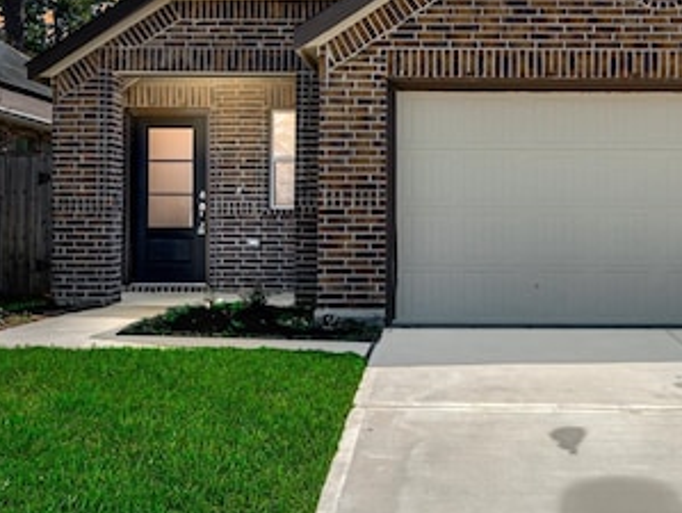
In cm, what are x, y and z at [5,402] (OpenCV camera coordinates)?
(-220, 96, 698)

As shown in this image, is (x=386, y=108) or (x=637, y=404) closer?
(x=637, y=404)

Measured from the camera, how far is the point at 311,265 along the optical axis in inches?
460

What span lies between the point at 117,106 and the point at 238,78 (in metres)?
1.50

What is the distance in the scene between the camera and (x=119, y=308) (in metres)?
12.2

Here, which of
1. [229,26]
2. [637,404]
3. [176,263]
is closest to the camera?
[637,404]

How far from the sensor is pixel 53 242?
12.3 meters

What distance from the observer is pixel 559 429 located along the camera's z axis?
6195mm

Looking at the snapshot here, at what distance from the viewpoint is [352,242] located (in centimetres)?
1012

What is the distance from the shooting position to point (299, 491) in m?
5.08

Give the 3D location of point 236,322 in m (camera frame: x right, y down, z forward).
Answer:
(-1.04, 0.66, 10.33)

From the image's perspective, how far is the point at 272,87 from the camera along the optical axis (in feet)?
44.5

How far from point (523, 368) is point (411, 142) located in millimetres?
3166

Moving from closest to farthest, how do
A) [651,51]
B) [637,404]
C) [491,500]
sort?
[491,500] → [637,404] → [651,51]

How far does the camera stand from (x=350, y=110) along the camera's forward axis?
10.1 metres

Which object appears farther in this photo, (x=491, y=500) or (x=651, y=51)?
(x=651, y=51)

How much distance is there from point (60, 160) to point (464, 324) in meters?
5.25

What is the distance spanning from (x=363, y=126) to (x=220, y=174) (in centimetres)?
422

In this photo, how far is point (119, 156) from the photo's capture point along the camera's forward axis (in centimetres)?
1255

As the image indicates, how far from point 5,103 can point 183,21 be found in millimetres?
5858

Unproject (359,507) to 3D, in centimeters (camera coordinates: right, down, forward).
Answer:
(10, 123, 495)

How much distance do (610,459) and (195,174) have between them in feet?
30.9

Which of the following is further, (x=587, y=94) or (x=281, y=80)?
(x=281, y=80)
